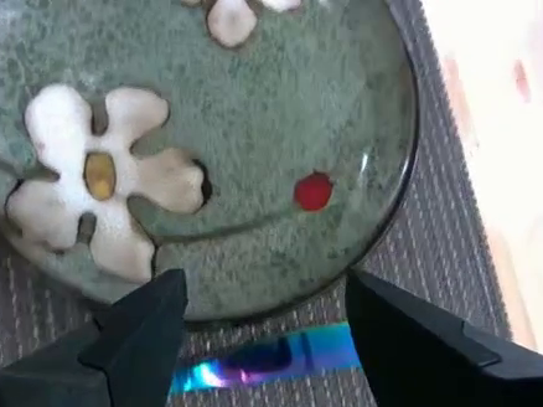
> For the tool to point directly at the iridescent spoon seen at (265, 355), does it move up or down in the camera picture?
down
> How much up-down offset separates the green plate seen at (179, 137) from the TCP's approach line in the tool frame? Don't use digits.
up by three centimetres
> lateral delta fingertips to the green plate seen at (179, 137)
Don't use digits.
left by four centimetres
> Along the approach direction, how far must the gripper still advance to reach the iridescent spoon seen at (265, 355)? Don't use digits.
five centimetres
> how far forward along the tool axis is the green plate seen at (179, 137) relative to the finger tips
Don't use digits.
ten centimetres
